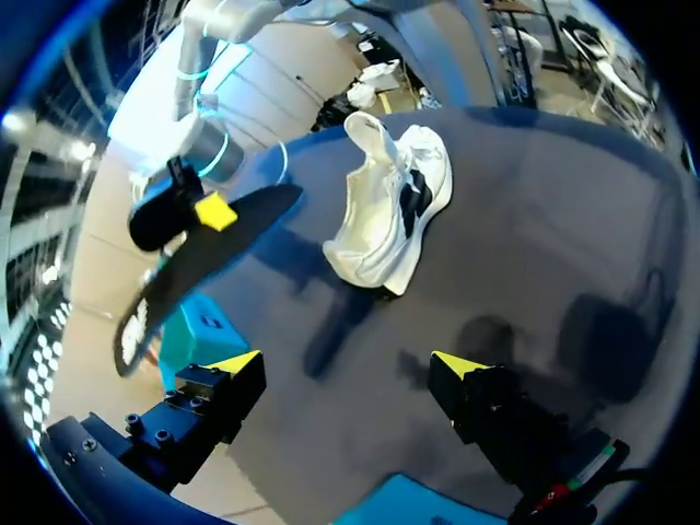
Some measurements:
Between the point at <177, 415> and the shoe seen at <393, 209>, the one that lies farther from the camera is the shoe seen at <393, 209>.
The estimated distance from the shoe seen at <393, 209> to the point at <439, 298> is 128 millimeters.
From the viewpoint of this photo, the point at <346, 111> is 2002 millimeters away.
The depth of the point at <439, 298> is 282 millimeters.
